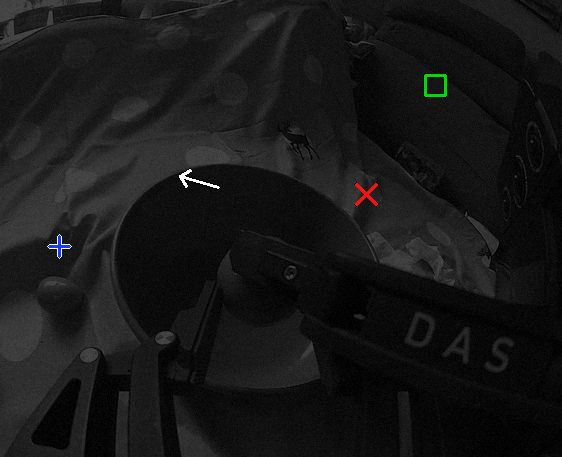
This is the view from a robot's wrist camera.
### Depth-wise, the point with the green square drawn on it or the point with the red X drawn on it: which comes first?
the point with the red X drawn on it

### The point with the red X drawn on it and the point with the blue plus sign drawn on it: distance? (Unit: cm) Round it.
44 cm

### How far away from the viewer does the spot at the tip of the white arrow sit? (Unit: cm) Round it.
21 cm

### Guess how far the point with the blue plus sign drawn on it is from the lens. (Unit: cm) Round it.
18 cm

